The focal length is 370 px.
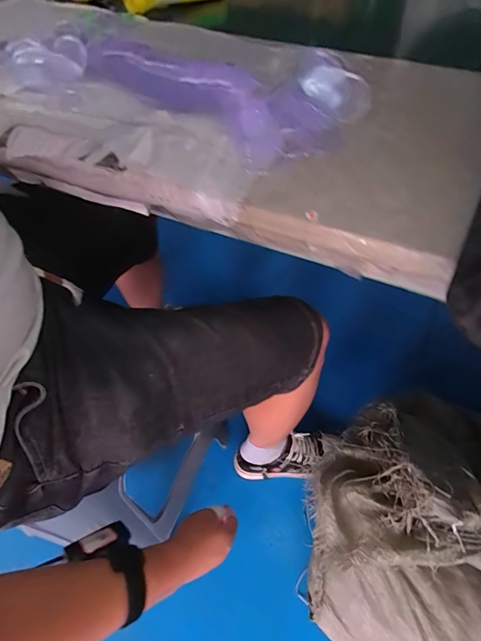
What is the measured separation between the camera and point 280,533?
803mm

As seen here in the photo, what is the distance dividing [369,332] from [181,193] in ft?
2.423

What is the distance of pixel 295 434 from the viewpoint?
2.722 ft

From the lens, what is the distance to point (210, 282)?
42.28 inches

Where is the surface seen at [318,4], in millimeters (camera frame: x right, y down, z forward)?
(167, -652, 846)

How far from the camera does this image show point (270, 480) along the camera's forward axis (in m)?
0.856

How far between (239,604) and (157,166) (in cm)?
85.4

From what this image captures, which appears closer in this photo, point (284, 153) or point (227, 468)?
point (284, 153)

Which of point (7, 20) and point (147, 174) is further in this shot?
point (7, 20)

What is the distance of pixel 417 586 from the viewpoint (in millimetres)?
551

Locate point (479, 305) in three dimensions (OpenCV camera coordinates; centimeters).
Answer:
(14.3, -0.8, 21.7)

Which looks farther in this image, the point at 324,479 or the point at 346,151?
the point at 324,479

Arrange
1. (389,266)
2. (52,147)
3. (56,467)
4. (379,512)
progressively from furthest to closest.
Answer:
(379,512) → (52,147) → (56,467) → (389,266)

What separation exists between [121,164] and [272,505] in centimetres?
76.9

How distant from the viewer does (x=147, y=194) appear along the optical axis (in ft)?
1.188

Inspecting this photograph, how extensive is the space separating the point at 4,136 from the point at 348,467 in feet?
2.201

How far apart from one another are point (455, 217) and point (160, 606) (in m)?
0.920

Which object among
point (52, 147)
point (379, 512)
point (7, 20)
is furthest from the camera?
point (7, 20)

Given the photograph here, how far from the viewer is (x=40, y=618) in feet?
0.893

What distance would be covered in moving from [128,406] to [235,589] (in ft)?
2.198

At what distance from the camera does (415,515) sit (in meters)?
0.529

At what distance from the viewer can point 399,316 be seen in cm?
87.8

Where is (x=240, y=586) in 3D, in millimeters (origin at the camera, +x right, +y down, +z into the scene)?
(2, 592, 768)
